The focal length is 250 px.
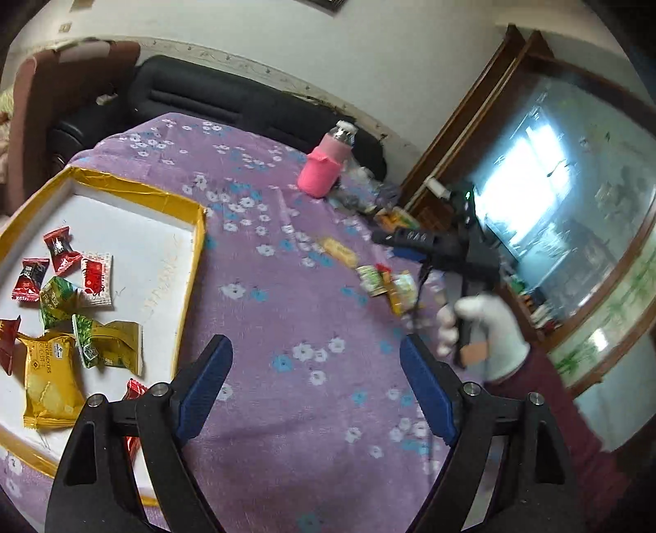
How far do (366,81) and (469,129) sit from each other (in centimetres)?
77.7

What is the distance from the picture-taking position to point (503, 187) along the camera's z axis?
2183mm

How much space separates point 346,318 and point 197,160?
40.7 cm

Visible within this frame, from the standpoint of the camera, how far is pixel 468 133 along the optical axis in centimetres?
124.4

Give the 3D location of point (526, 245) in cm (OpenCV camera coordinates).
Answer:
(309.3, -34.2, 274.7)

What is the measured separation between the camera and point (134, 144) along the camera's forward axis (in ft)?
1.12

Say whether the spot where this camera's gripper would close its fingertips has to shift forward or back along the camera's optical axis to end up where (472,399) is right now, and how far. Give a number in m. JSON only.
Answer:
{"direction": "back", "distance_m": 0.066}

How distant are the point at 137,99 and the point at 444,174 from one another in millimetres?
1975

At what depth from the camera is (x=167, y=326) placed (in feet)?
0.67

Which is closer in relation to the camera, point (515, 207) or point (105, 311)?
point (105, 311)

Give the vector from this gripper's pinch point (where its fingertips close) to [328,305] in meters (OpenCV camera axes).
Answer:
(0.018, 0.016, 0.216)

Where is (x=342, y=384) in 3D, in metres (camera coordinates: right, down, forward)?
(0.031, 0.130, 0.264)

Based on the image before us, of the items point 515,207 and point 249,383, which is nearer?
point 249,383

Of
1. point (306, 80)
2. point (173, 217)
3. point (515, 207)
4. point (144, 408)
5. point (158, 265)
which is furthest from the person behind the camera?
point (515, 207)

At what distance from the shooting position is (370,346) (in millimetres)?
330

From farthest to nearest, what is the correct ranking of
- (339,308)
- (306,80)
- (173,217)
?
(306,80) → (339,308) → (173,217)

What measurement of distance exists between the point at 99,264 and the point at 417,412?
41.4cm

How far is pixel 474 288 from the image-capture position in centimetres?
21.7

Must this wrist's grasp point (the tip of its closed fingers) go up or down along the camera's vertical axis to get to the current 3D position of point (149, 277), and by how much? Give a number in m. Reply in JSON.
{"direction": "up", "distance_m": 0.026}

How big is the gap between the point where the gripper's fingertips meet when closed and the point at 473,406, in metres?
0.09

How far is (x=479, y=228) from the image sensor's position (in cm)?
21.0

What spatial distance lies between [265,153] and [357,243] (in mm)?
348

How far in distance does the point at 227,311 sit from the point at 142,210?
17.8cm

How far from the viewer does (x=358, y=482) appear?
17.8 centimetres

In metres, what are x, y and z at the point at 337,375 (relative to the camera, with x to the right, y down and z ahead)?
(0.025, 0.121, 0.270)

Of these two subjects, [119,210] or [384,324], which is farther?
[384,324]

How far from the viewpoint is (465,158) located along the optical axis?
132.3cm
